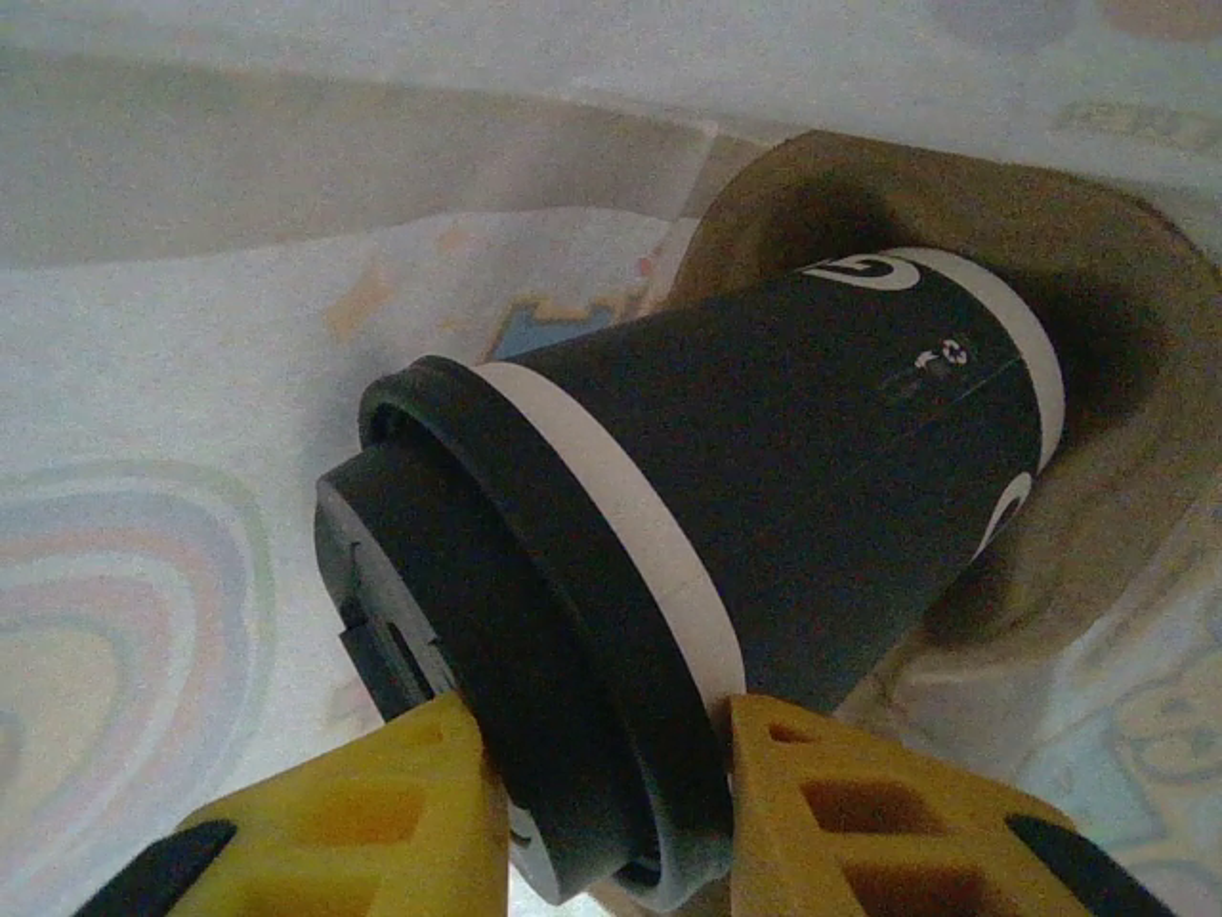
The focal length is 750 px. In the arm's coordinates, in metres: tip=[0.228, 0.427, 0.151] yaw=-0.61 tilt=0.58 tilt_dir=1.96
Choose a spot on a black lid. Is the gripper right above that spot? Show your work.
Black lid: pixel (480, 633)
Spot straight below the gripper: (614, 744)
Offset right in the picture ≈ -0.010 m
Offset up in the picture ≈ 0.018 m
Picture right, in the arm's axes = (cos(yaw), sin(yaw)) = (cos(-0.61), sin(-0.61)) = (0.820, -0.573)
Picture up, in the arm's axes = (-sin(yaw), cos(yaw)) = (0.573, 0.820)
Move = offset right × picture right + offset up × picture up = -0.010 × (0.820, -0.573) + 0.018 × (0.573, 0.820) = (0.002, 0.020) m
Target = tip + move = (0.228, 0.427) + (0.002, 0.020) = (0.230, 0.447) m
Distance to move = √(0.002² + 0.020²) = 0.02010 m
Lined up (within 0.02 m)? 0.02010 ≥ 0.02, so no
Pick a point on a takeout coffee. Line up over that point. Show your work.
Takeout coffee: pixel (764, 480)
Spot straight below the gripper: (614, 744)
Offset right in the picture ≈ 0.011 m
Offset up in the picture ≈ 0.031 m
Picture right, in the arm's axes = (cos(yaw), sin(yaw)) = (cos(-0.61), sin(-0.61)) = (0.820, -0.573)
Picture up, in the arm's axes = (-sin(yaw), cos(yaw)) = (0.573, 0.820)
Move = offset right × picture right + offset up × picture up = 0.011 × (0.820, -0.573) + 0.031 × (0.573, 0.820) = (0.027, 0.019) m
Target = tip + move = (0.228, 0.427) + (0.027, 0.019) = (0.255, 0.446) m
Distance to move = √(0.027² + 0.019²) = 0.033 m
Lined up to begin with (within 0.02 m)? 0.033 ≥ 0.02, so no
